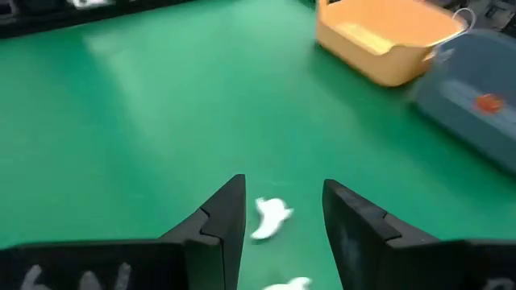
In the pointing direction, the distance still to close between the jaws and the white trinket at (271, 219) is 6 centimetres.
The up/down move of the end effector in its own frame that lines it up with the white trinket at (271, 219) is 6 centimetres down.
